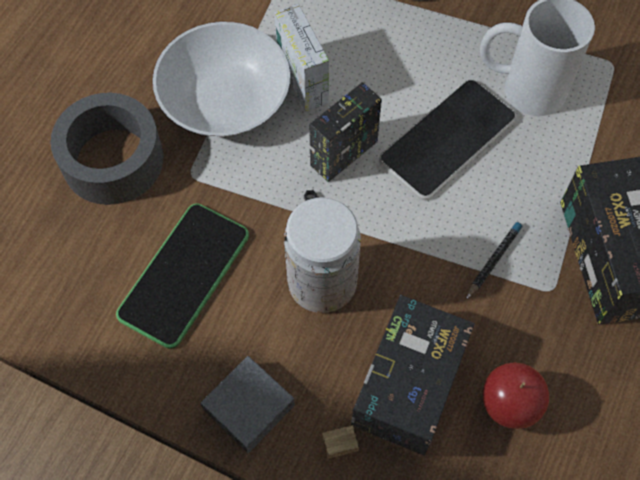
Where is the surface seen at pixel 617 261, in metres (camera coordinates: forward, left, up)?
(0.850, -0.273, -0.020)

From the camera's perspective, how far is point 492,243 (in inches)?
37.20

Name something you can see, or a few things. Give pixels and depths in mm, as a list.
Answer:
- phone (447, 139): 988 mm
- jar (322, 254): 804 mm

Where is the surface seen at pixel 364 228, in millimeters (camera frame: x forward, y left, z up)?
(952, -46, 12)

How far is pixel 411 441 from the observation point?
82.6 cm

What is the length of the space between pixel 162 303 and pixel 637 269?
45.0cm

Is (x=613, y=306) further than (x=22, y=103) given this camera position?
No

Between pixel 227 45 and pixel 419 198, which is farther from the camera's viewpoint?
pixel 227 45

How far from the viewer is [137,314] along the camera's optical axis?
2.966 feet

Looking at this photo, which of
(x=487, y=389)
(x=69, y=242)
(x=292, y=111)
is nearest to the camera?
(x=487, y=389)

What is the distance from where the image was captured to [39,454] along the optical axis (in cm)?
167.0

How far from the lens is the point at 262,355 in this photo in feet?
2.94

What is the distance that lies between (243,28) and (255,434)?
44.5cm

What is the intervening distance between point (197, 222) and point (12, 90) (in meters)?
0.27

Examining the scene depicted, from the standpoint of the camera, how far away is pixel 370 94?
92.3 centimetres

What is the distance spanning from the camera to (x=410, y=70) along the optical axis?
3.401ft

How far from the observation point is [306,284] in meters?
0.85

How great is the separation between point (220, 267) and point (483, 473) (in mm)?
320
